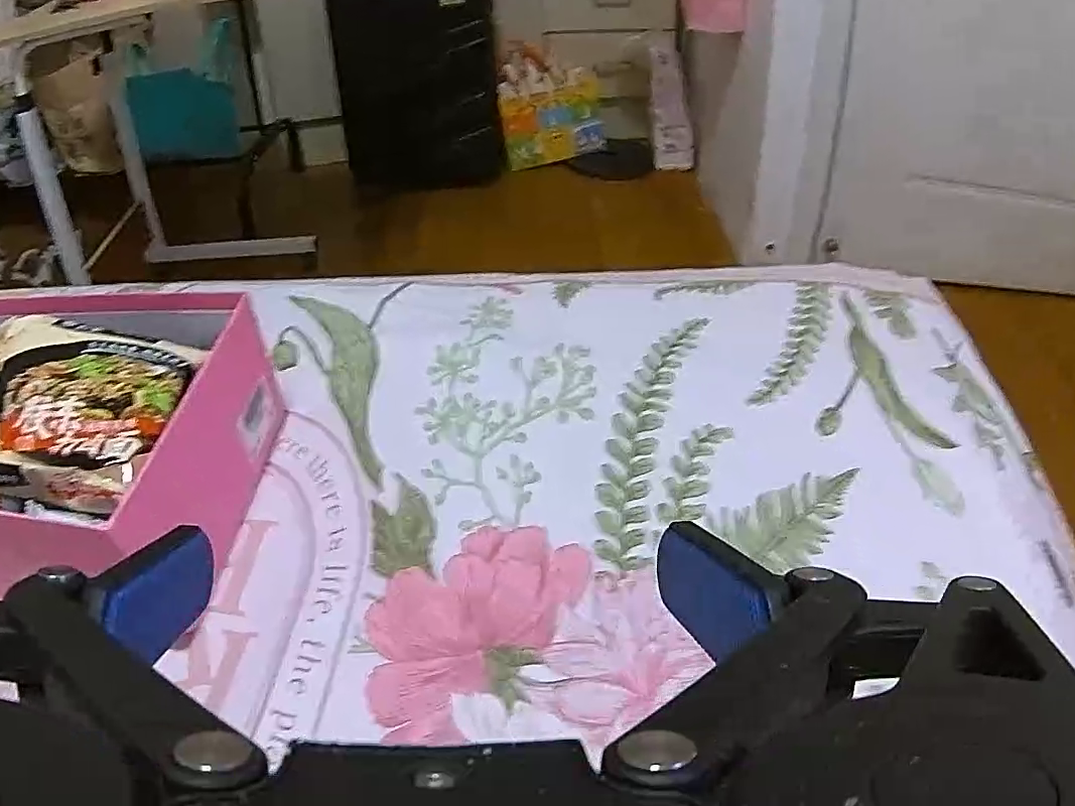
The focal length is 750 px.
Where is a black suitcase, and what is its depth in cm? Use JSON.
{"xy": [412, 22], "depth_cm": 145.7}
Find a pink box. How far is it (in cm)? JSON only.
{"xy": [205, 467], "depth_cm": 40.1}
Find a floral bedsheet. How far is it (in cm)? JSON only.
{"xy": [485, 458], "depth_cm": 46.8}
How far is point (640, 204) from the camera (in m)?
1.614
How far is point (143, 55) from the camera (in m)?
1.563
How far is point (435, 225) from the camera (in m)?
1.600
